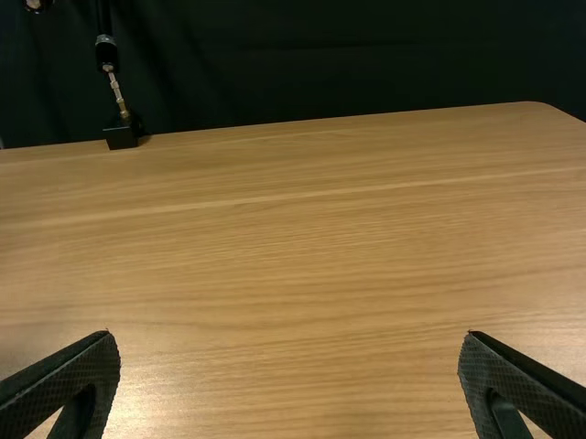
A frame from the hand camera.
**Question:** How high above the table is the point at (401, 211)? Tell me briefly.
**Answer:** It's 0.0 centimeters up.

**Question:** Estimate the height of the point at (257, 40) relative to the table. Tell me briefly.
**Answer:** It's 11.2 centimeters up.

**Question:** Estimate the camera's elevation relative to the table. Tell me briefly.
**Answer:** The camera is at 22.7 centimeters.

